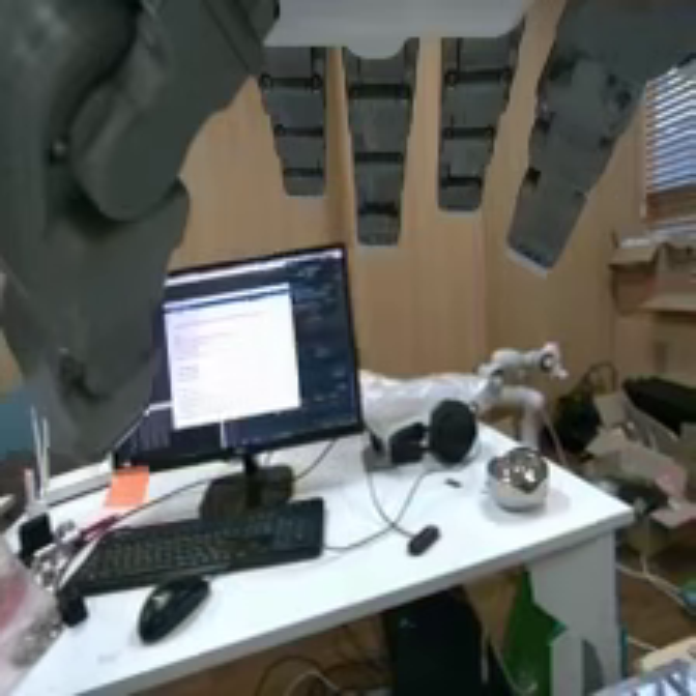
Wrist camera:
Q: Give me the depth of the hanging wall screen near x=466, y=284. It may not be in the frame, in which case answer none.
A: none
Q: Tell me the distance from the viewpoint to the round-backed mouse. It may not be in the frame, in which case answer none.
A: About 24in from the camera.
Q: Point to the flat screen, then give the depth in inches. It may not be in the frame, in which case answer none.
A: x=234, y=358, 37in
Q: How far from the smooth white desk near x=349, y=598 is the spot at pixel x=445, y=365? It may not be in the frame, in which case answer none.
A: Straight line: 84in.
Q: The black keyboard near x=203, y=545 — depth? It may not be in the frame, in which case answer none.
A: I'd say 30in.
